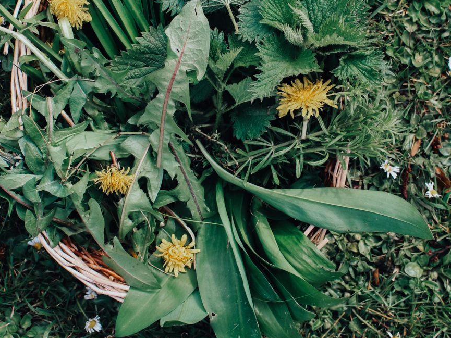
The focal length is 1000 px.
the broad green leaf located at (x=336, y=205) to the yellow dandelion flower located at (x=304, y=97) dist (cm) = 8.1
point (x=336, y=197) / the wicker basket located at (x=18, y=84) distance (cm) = 25.4
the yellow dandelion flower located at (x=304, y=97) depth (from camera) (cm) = 72.1
